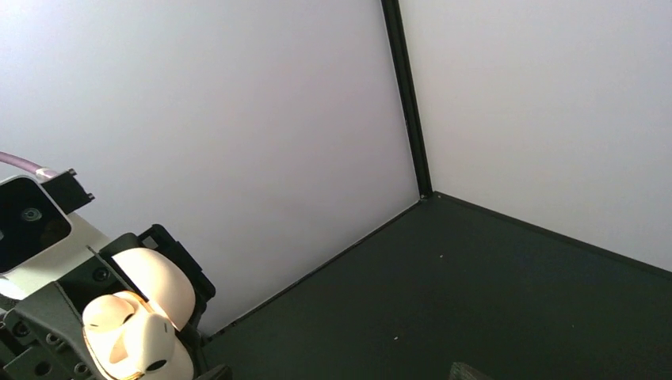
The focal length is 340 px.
Input: Can you tell how far the surface at <250, 340> is from the camera?
(A) 9.1 cm
(B) 35.6 cm
(C) 70.2 cm
(D) 18.0 cm
Output: (C) 70.2 cm
Input: For the surface at <124, 69> and the surface at <360, 135>, whose distance to the camera is larger?
(A) the surface at <360, 135>
(B) the surface at <124, 69>
Output: (A) the surface at <360, 135>
Input: Compute the depth of the surface at <214, 58> in camera coordinates.
(A) 366.6 cm
(B) 115.8 cm
(C) 65.1 cm
(D) 206.0 cm
Output: (C) 65.1 cm
Input: How far does the camera sit from the surface at <529, 243>?
(A) 243.0 cm
(B) 71.1 cm
(C) 131.5 cm
(D) 38.5 cm
Output: (B) 71.1 cm
Input: Can you tell how far the surface at <479, 47> is from the camera?
(A) 32.4 cm
(B) 15.4 cm
(C) 7.4 cm
(D) 67.8 cm
Output: (D) 67.8 cm
Input: depth from camera for the surface at <616, 245>
(A) 62.5 cm
(B) 32.8 cm
(C) 119.2 cm
Output: (A) 62.5 cm
